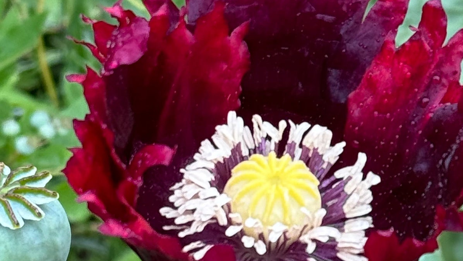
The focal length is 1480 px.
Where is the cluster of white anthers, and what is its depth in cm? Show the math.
Location: (278, 241)
Edge pixels: (181, 172), (365, 235)
Span in pixels = sqrt((365 - 181)^2 + (235 - 172)^2) = 194 px
Actual span ≈ 4.1 cm
Distance from the camera = focal length * actual span / span in pixels = 1480 * 4.1 / 194 = 31.3 cm
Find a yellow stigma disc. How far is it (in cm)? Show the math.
Location: (273, 190)
Edge pixels: (225, 184), (321, 198)
Span in pixels = sqrt((321 - 225)^2 + (198 - 184)^2) = 97 px
Actual span ≈ 1.9 cm
Distance from the camera = focal length * actual span / span in pixels = 1480 * 1.9 / 97 = 29.0 cm
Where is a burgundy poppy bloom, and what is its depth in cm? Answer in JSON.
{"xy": [287, 147], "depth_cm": 32.0}
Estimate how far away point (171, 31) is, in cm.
28.7
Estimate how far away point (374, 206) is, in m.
0.314
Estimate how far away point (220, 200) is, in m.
0.305
